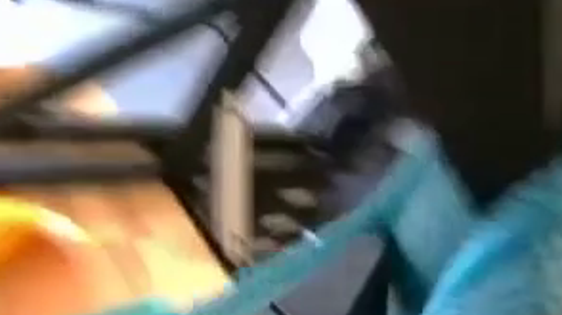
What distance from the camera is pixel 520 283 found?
0.07m

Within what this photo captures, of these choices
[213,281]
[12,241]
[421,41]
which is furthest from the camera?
[213,281]

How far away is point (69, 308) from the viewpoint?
47.3 centimetres

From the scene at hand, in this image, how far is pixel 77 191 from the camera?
565 mm

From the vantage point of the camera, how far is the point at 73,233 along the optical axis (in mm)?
513

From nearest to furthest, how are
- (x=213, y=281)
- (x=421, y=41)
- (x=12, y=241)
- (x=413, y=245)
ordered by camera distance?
(x=421, y=41) < (x=413, y=245) < (x=12, y=241) < (x=213, y=281)

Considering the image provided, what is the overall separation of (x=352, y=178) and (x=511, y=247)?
74.4 cm

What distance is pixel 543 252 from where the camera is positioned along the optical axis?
7.0 centimetres

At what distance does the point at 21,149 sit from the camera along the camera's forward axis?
553 millimetres

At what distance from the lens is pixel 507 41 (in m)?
0.06

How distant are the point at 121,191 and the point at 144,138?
0.06 metres

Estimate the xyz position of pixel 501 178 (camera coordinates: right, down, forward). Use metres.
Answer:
(0.027, 0.003, 0.072)

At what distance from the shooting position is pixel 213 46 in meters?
0.57

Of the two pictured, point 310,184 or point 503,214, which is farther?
point 310,184

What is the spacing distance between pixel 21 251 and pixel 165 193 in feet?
0.51

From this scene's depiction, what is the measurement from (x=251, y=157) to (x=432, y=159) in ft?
2.05

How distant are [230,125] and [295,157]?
0.17 metres

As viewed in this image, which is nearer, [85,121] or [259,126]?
[85,121]

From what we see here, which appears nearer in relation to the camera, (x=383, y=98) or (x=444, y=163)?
(x=444, y=163)

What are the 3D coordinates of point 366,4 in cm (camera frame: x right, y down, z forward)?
(1.0, -1.8, 7.0)

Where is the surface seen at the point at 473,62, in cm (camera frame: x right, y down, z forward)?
(2.0, -1.0, 6.2)

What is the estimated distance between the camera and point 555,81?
60 mm
